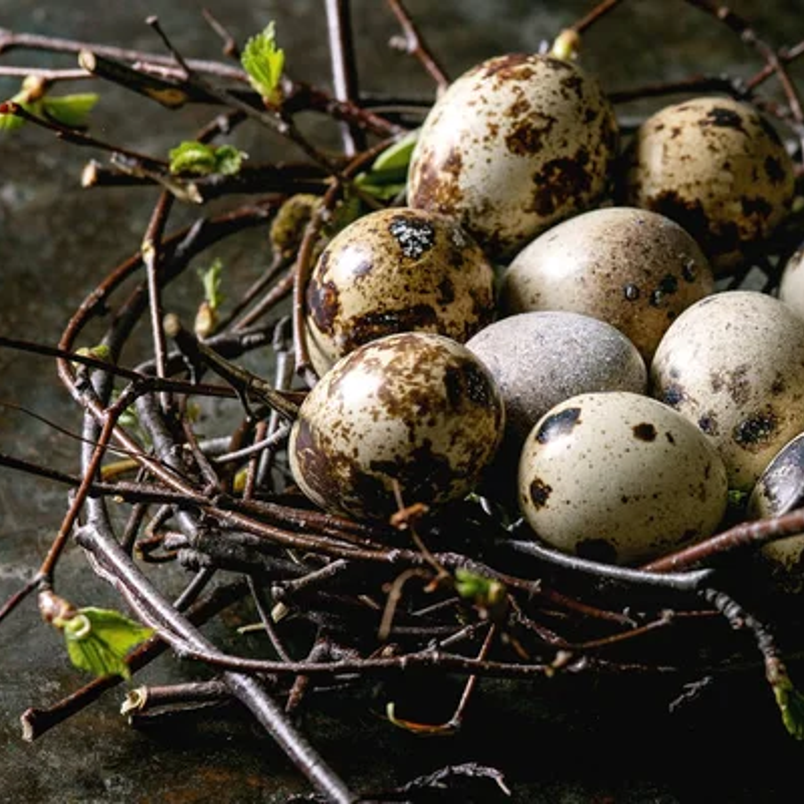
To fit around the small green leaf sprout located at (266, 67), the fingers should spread 0.6 cm.
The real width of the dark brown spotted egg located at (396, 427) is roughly 2.4 cm.
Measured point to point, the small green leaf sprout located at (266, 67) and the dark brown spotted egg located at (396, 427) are 7.4 cm apart.
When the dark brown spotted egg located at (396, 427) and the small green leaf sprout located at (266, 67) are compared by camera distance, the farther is the small green leaf sprout.
